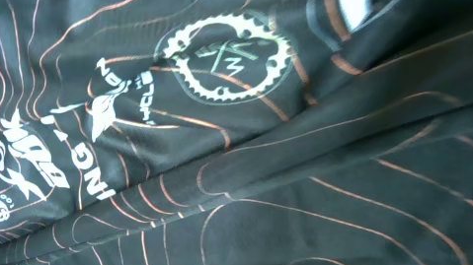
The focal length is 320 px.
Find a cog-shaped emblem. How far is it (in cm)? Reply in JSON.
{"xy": [256, 35], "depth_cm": 10.1}
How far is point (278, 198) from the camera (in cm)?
12.9
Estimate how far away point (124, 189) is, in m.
0.15
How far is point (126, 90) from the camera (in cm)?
12.9
